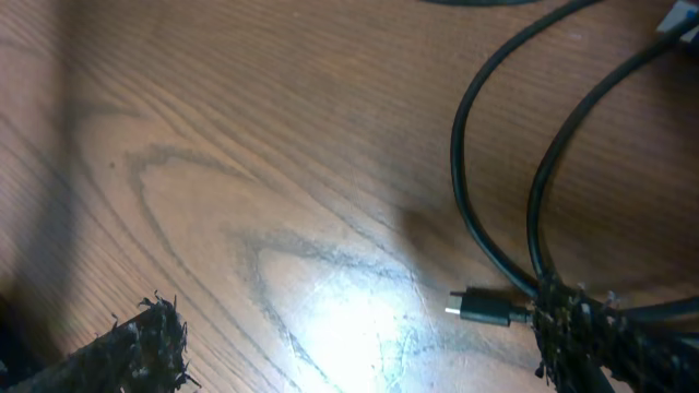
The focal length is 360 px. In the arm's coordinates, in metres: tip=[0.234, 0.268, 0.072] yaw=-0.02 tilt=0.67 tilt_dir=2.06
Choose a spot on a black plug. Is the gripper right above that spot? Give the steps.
Black plug: pixel (487, 308)
Where the gripper would land: (408, 289)
Offset right in the picture ≈ 0.036 m
Offset up in the picture ≈ -0.006 m
Picture right, in the arm's axes = (cos(yaw), sin(yaw)) = (cos(-0.02), sin(-0.02)) = (1.000, -0.020)
Picture up, in the arm's axes = (-sin(yaw), cos(yaw)) = (0.020, 1.000)
Move = offset right × picture right + offset up × picture up = 0.036 × (1.000, -0.020) + (-0.006) × (0.020, 1.000) = (0.036, -0.007) m
Goal = tip + move = (0.234, 0.268) + (0.036, -0.007) = (0.270, 0.261) m
Length of the move = √(0.036² + (-0.007)²) = 0.037 m
Lined up (within 0.02 m)? 0.037 ≥ 0.02, so no
